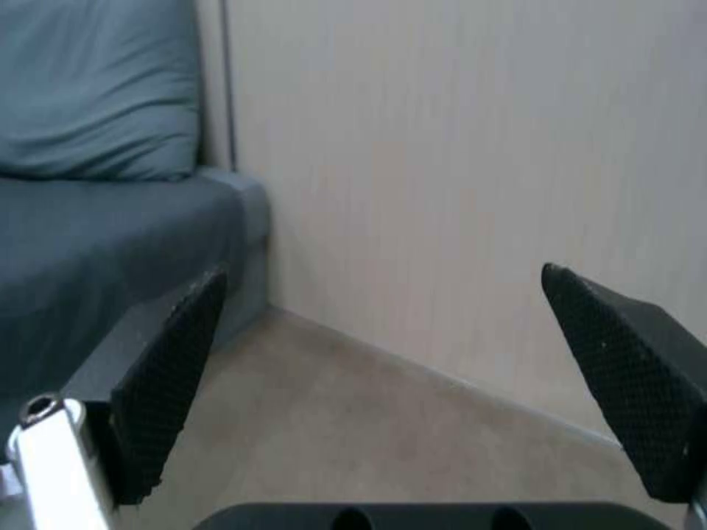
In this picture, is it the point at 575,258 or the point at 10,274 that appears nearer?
the point at 10,274

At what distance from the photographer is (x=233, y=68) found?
2.894 feet

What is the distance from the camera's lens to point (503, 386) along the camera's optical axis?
0.802 meters

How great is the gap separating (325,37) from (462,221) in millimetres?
403

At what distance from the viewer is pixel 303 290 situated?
1.010 meters

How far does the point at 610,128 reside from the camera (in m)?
0.559

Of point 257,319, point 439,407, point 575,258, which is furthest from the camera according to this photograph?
point 257,319

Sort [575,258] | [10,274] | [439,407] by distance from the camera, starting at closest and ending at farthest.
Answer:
[10,274] < [575,258] < [439,407]

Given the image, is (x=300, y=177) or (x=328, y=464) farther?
(x=300, y=177)

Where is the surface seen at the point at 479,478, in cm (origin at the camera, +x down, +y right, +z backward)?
(29.6, 22.5, -65.3)

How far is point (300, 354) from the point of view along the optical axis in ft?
2.975

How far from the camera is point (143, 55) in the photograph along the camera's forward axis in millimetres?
867

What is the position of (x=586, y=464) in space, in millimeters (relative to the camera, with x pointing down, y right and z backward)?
(291, 446, -686)

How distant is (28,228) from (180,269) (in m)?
0.247

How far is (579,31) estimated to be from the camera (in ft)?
1.770

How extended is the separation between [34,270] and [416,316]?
0.713m

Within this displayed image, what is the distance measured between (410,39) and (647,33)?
1.174 feet

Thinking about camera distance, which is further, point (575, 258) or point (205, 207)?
point (205, 207)

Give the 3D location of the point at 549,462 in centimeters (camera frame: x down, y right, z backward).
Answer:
(28.8, 37.2, -68.5)

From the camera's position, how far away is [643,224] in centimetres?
57.8

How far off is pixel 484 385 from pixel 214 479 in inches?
23.14

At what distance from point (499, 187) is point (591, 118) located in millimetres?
162

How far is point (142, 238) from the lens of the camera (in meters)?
0.666
